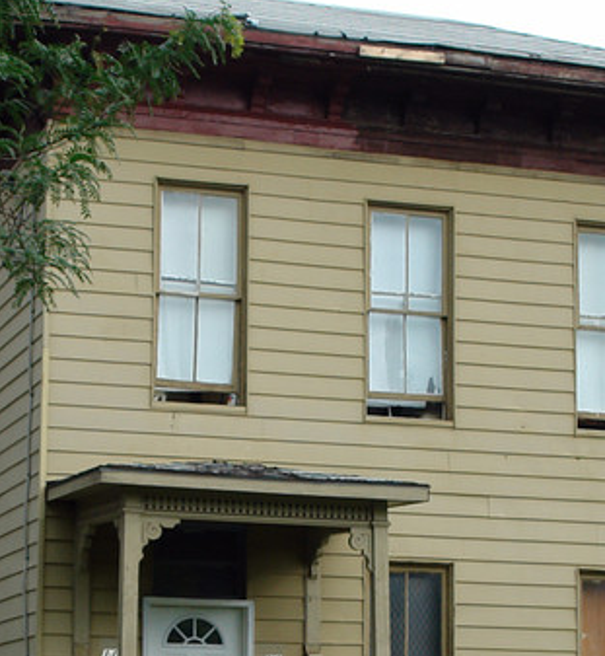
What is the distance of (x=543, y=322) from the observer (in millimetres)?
17192

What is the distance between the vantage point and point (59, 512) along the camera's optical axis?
50.0 feet

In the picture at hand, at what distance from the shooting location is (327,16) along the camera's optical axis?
1892 cm

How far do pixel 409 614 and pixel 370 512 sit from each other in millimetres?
1824

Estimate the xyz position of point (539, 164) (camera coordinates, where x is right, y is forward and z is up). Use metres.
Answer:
(2.26, 17.47, 1.55)

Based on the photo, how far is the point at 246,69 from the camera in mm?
16404

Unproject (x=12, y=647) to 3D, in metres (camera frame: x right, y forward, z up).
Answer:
(-2.55, 15.85, -2.80)

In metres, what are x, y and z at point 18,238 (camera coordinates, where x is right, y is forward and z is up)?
(-1.57, 10.07, 0.49)

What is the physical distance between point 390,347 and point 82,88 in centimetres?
660

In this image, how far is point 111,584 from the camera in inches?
609

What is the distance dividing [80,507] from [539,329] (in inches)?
189

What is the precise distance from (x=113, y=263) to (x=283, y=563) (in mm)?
3047

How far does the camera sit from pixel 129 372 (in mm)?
15737

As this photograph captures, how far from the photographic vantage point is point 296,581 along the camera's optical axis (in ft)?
53.0

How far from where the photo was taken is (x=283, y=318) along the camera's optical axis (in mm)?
16324

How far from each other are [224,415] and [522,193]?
370 centimetres

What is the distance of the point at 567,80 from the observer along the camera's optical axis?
669 inches

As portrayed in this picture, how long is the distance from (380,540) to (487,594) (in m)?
2.05
